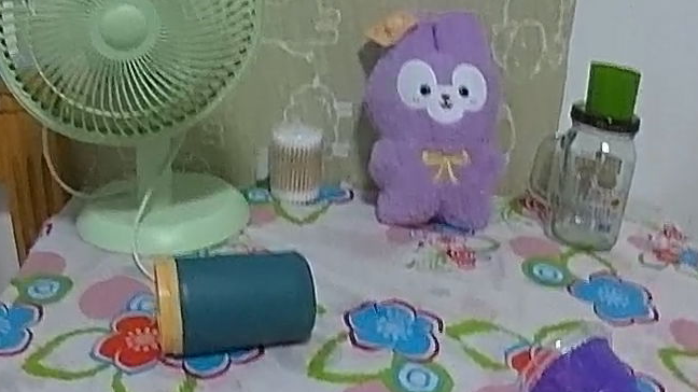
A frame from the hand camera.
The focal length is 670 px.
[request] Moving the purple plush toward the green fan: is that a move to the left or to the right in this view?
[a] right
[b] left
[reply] b
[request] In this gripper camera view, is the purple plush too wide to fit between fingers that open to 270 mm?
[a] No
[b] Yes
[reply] a
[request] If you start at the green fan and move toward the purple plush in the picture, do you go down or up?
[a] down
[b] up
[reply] a
